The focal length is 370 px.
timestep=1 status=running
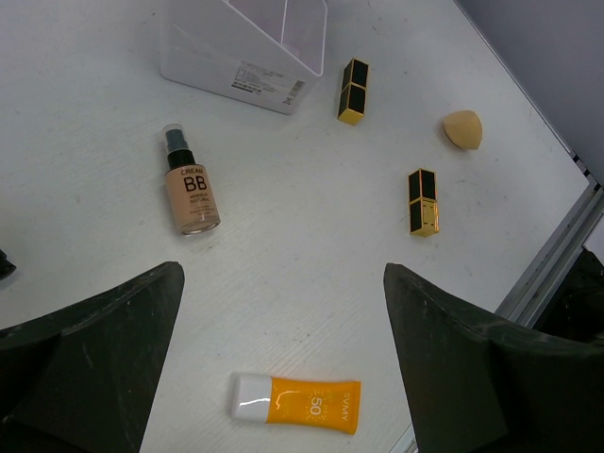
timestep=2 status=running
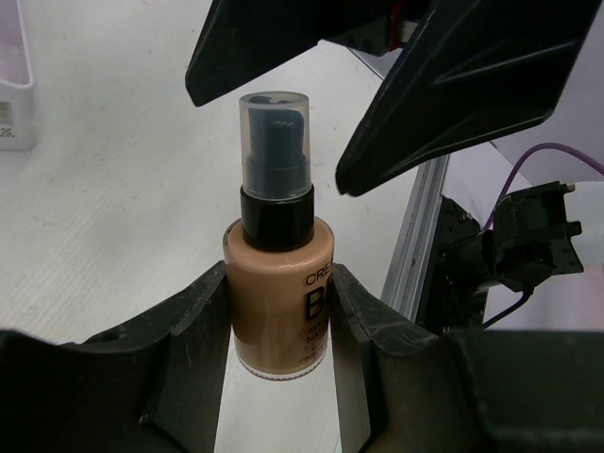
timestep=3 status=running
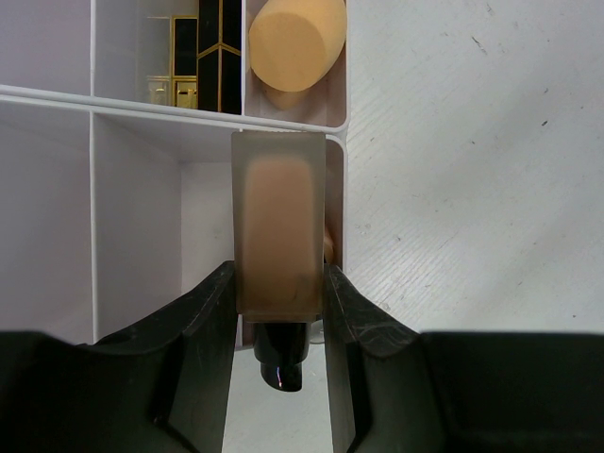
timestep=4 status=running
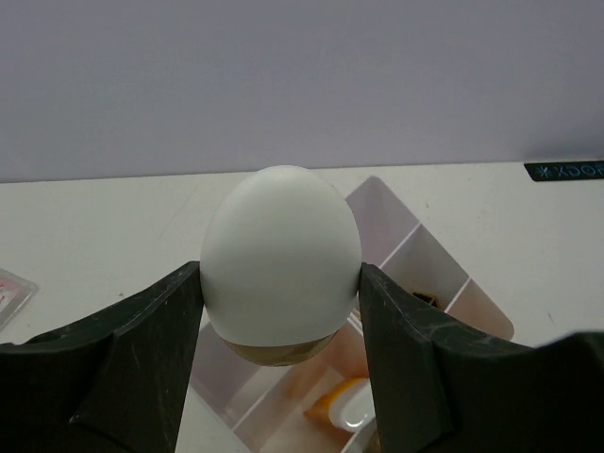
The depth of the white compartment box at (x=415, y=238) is 28.5 centimeters.
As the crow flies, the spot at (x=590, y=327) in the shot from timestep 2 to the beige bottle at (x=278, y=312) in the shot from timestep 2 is 69.5 centimeters.
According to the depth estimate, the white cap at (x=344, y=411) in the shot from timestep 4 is 20.3 centimeters from the camera.
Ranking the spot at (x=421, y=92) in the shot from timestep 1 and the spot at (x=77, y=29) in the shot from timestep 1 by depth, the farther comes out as the spot at (x=421, y=92) in the shot from timestep 1.
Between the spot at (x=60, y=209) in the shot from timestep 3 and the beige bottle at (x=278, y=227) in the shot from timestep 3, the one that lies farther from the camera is the spot at (x=60, y=209) in the shot from timestep 3.
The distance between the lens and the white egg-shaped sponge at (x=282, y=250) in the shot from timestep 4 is 13.0 centimeters.
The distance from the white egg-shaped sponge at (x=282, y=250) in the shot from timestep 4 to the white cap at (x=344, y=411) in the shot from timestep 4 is 12.2 centimeters.
